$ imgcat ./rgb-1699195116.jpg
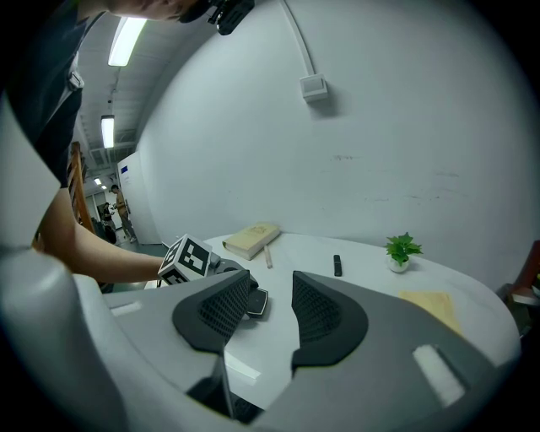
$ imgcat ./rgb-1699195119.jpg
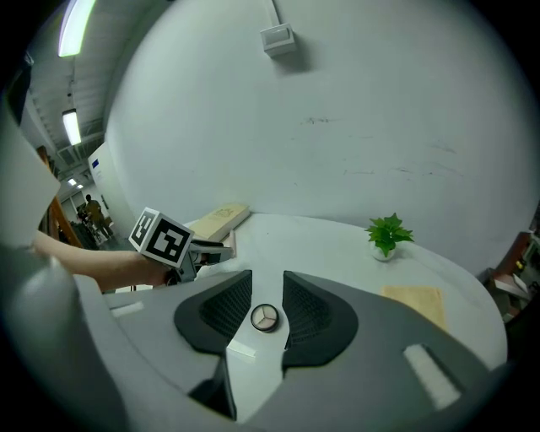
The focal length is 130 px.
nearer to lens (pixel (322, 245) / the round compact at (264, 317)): round compact at (264, 317)
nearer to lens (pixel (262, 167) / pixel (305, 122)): pixel (305, 122)
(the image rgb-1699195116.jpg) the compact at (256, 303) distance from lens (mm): 238
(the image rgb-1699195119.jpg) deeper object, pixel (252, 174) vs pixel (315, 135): pixel (252, 174)
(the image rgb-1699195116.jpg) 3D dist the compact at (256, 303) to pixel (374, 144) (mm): 579
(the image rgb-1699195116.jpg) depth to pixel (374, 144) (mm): 333
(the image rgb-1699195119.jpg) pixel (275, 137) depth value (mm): 370
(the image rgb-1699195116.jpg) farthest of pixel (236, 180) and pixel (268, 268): pixel (236, 180)
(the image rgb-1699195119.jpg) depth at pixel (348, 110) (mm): 259
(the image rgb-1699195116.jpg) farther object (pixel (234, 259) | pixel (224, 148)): pixel (224, 148)
